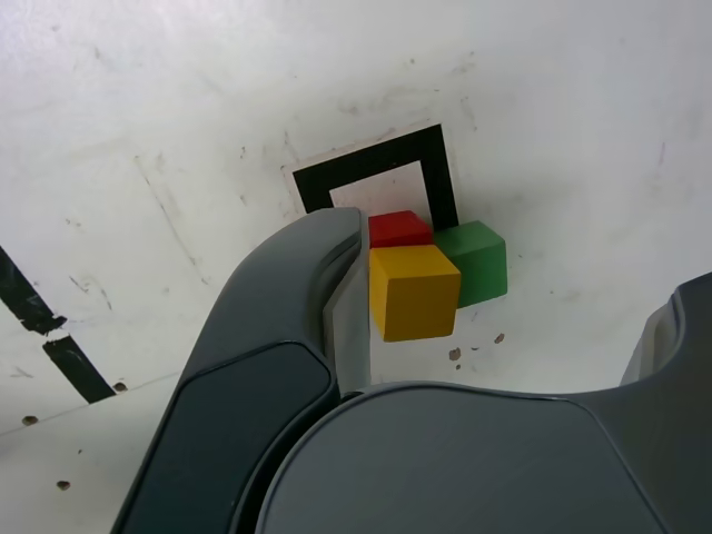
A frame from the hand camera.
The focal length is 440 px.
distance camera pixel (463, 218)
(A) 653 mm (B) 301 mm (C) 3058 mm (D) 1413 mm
(B)
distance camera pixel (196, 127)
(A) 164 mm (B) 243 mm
(B)
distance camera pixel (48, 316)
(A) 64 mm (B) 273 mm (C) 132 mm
(B)
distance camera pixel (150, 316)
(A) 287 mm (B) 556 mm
(A)
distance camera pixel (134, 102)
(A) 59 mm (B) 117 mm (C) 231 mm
(C)
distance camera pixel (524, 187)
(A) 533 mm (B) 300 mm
(B)
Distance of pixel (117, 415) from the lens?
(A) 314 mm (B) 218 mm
(A)
